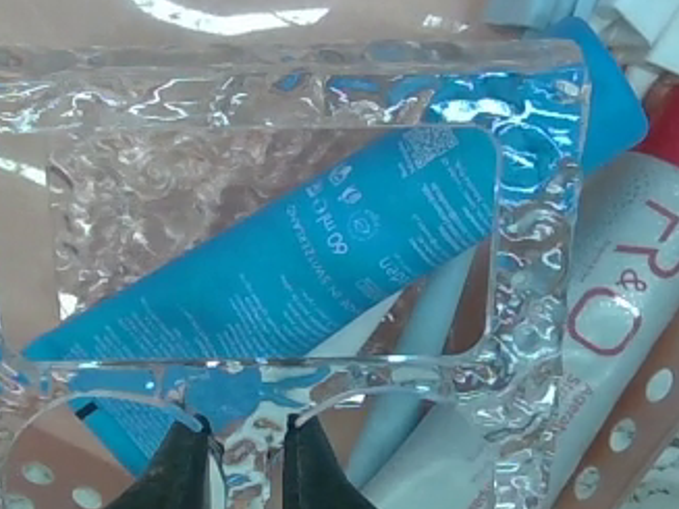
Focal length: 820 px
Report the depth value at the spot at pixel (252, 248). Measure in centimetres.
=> The depth of the spot at pixel (252, 248) is 15.5 cm.
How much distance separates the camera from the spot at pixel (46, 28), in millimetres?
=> Measured from the camera, the spot at pixel (46, 28) is 205 mm away.
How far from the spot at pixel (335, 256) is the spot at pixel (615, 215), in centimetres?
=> From the spot at pixel (615, 215) to the spot at pixel (335, 256) it is 7.4 cm.
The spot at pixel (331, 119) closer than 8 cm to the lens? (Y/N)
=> N
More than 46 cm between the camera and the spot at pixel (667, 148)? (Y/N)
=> N
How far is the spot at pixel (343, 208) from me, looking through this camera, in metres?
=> The estimated depth of the spot at pixel (343, 208) from the camera is 0.153 m.
